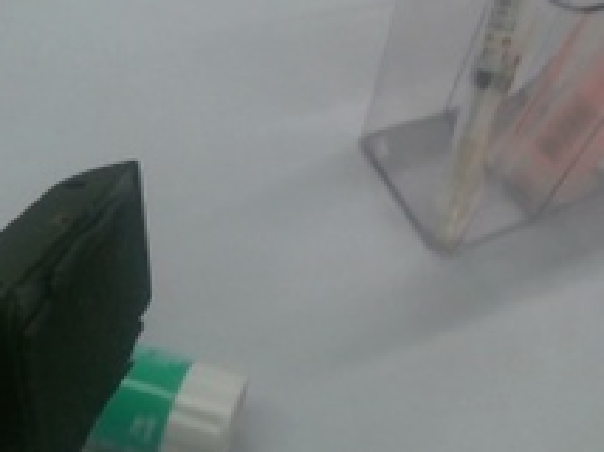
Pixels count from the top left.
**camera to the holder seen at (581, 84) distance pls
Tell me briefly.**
That's 16.0 cm.

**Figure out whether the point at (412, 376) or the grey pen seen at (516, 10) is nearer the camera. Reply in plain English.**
The grey pen seen at (516, 10), by the look of it.

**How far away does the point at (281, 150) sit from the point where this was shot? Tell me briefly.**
The depth is 23.7 cm.

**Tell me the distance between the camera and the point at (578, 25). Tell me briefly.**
13.7 cm.

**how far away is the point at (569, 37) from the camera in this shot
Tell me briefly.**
It's roughly 14.0 cm from the lens.

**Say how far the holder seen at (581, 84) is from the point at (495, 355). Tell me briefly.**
I get 8.6 cm.

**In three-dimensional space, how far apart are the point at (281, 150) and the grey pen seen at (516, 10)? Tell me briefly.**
11.0 cm or so.

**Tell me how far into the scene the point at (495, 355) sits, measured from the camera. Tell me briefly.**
Looks like 19.9 cm.

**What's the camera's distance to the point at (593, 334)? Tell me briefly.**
About 20.7 cm.

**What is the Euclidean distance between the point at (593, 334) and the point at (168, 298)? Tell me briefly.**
Somewhere around 13.6 cm.

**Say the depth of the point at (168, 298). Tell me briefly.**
Estimated at 19.7 cm.

